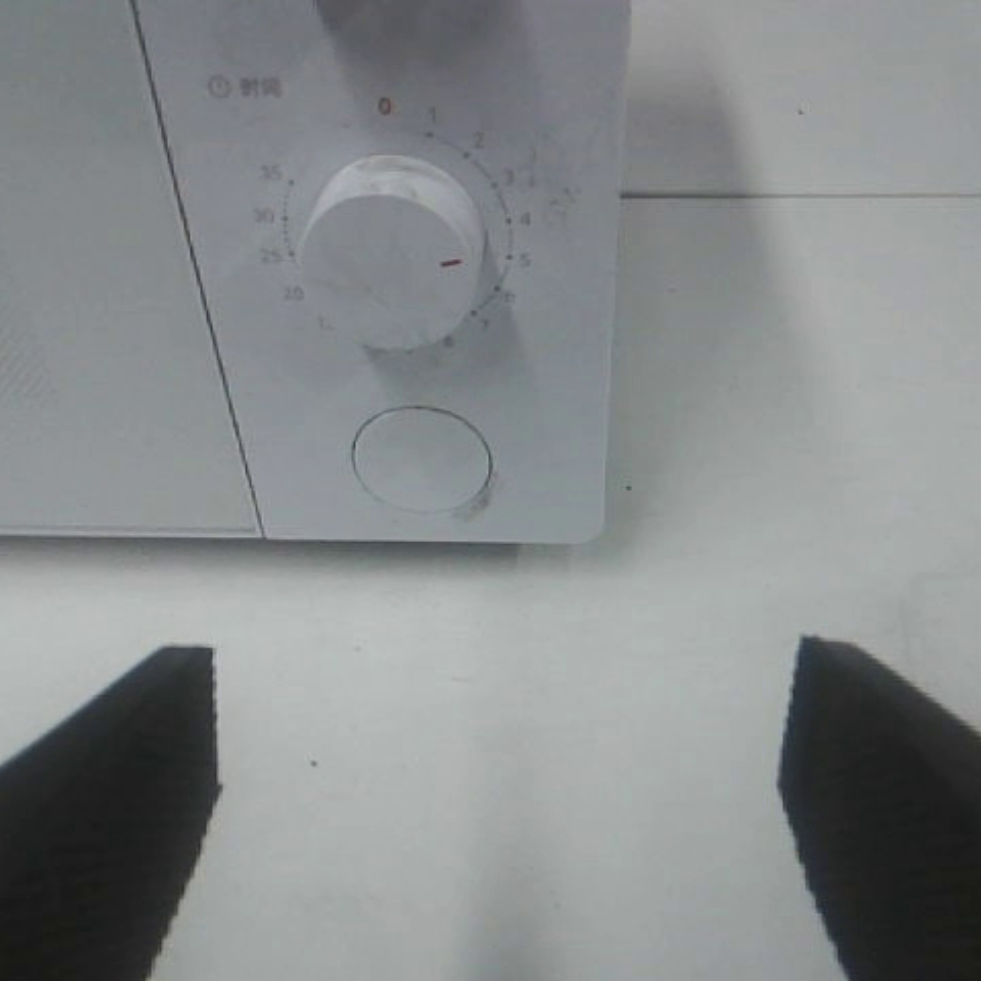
aligned with the round button at 422,456 within 1 cm?
A. No
B. Yes
A. No
how far forward along the tool axis is the round button at 422,456 relative to the finger tips
A. 3.0 cm
B. 13.8 cm
C. 8.3 cm
D. 5.0 cm
B. 13.8 cm
